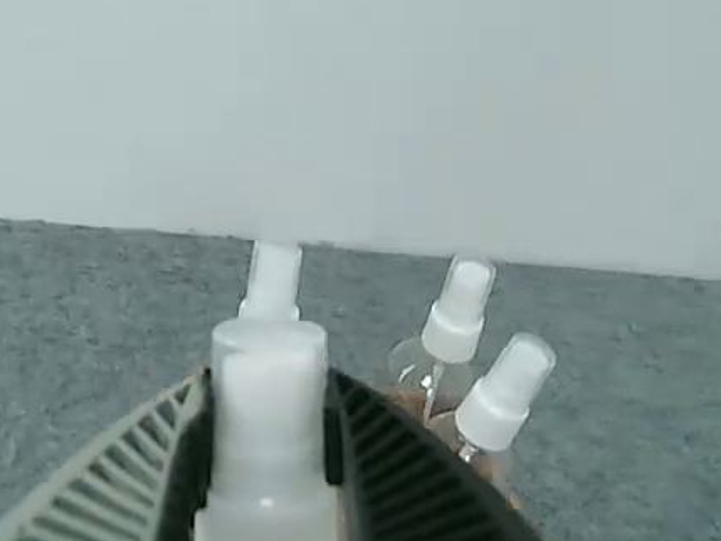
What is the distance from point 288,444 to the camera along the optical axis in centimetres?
12.3

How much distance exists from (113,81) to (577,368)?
0.344 m

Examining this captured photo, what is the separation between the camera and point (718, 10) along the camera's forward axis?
551mm

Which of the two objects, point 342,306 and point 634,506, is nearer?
point 634,506

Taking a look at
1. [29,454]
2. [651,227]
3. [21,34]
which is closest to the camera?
[29,454]

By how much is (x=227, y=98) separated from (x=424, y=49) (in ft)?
0.455

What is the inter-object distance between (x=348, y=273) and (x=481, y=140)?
0.142 m

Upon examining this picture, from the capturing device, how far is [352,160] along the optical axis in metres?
0.565

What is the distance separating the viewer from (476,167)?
1.946 feet

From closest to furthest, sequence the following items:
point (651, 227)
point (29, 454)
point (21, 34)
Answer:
1. point (29, 454)
2. point (21, 34)
3. point (651, 227)

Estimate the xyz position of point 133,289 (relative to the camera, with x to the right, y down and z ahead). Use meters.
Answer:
(-0.146, 0.012, 0.478)

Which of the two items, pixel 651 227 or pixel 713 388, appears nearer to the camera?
pixel 713 388

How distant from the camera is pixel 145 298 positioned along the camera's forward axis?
0.475 m

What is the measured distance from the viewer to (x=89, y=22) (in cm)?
45.9

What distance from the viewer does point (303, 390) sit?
12.3 centimetres

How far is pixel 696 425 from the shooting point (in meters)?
0.447

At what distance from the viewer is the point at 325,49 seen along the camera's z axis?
19.96 inches

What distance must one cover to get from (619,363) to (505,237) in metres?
0.192

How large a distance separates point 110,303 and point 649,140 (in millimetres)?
428

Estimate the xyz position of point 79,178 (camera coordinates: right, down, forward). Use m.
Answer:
(-0.197, -0.064, 0.521)

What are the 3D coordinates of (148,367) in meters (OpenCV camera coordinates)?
(-0.122, 0.056, 0.431)

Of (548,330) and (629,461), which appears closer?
(629,461)

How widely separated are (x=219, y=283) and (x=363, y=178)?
14.5cm
